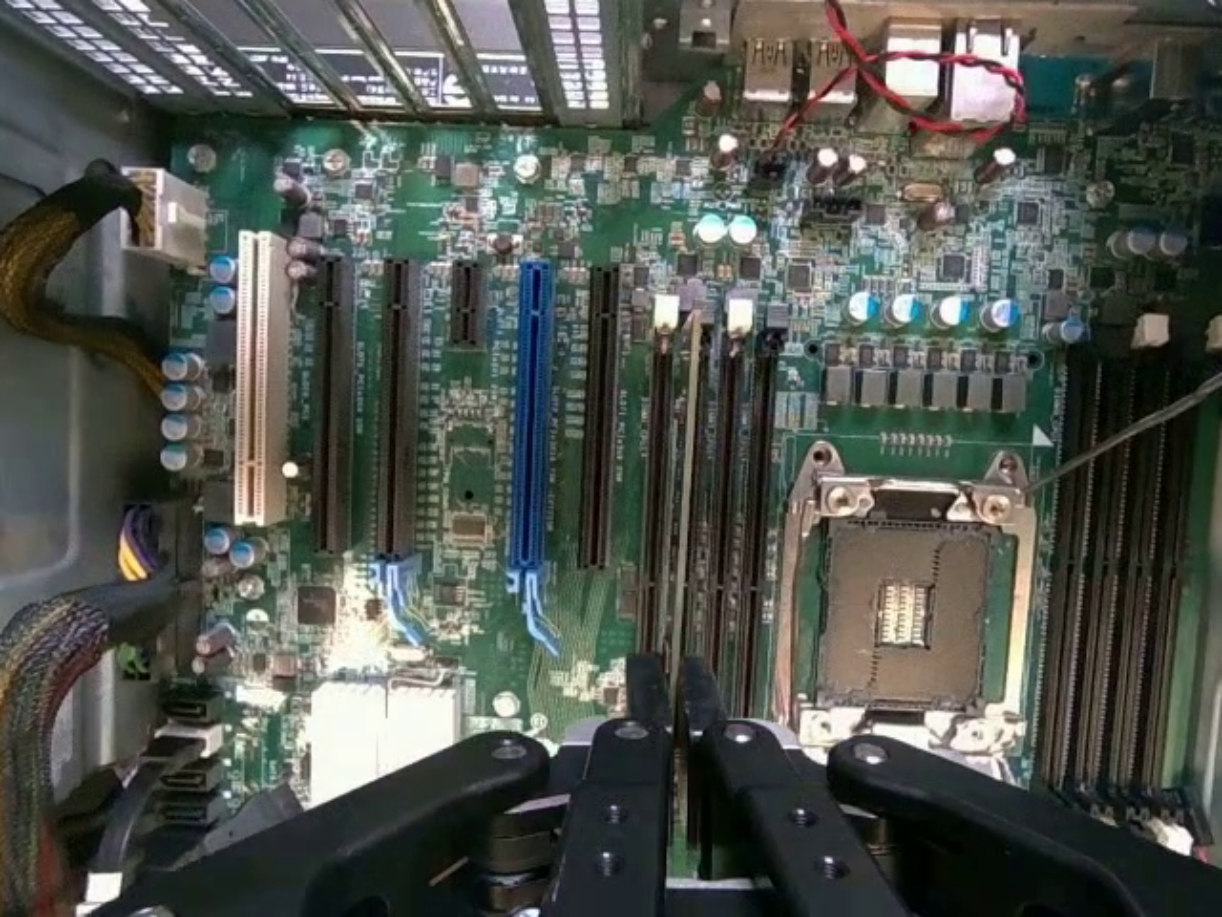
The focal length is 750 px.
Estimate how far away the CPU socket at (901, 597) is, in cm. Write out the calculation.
Actual size ≈ 7.8 cm
Edge pixels: (779, 591), (1031, 604)
Apparent size = √((1031 − 779)² + (604 − 591)²) = 252 px
Distance = focal length × actual size / apparent size = 750 × 7.8 / 252 = 23.2 cm
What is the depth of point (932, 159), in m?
0.223
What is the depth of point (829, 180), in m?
0.224
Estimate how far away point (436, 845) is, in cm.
9.1
